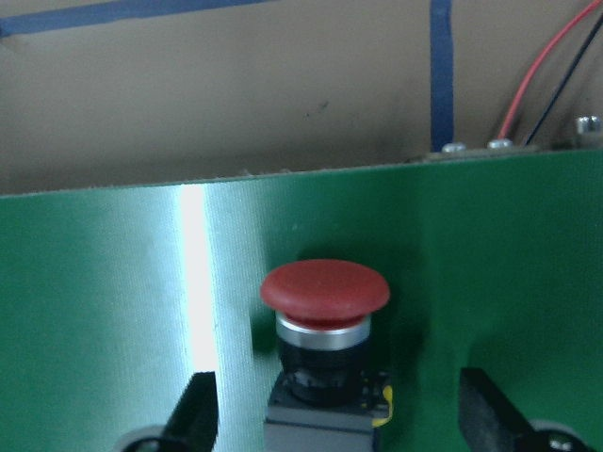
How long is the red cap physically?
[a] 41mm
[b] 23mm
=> a
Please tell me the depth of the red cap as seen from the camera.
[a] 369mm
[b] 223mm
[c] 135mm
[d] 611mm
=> c
